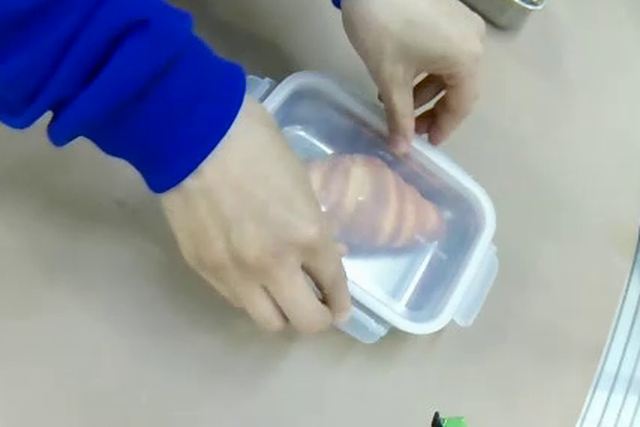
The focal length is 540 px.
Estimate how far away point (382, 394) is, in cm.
39.9
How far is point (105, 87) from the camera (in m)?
0.245
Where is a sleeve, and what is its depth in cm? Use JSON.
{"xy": [2, 0], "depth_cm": 21.3}
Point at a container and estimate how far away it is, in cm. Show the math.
Location: (414, 222)
Endpoints: (359, 100), (439, 329)
Size in pixels = √((439 − 359)² + (329 − 100)²) = 243 px
Real size ≈ 17.6 cm
Distance from the camera = focal length × real size / size in pixels = 540 × 17.6 / 243 = 39.1 cm
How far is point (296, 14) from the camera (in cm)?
46.7
